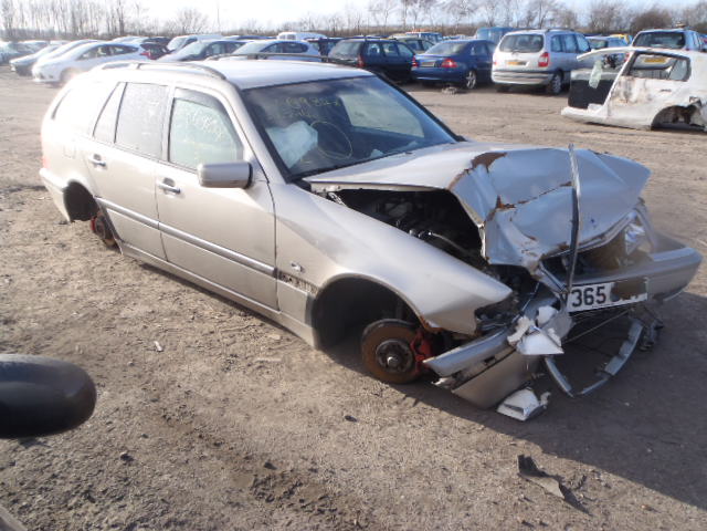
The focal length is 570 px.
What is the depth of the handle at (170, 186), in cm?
314.8
